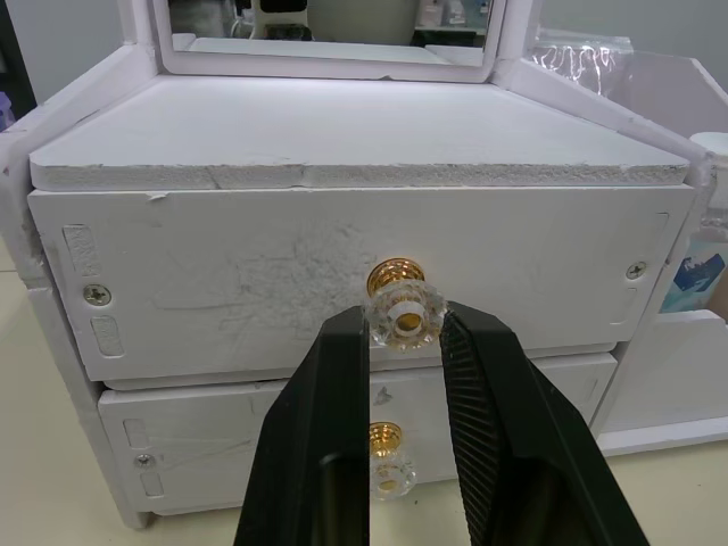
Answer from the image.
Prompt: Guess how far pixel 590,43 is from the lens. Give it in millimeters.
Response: 266 millimeters.

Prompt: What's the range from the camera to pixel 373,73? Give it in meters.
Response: 0.200 meters.

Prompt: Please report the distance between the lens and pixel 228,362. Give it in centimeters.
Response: 10.9 centimeters.

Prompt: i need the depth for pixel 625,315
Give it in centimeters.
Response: 12.6 centimeters.

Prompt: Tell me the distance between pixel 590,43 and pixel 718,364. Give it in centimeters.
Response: 20.3 centimeters.

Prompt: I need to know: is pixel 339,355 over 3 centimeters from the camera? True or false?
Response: True.

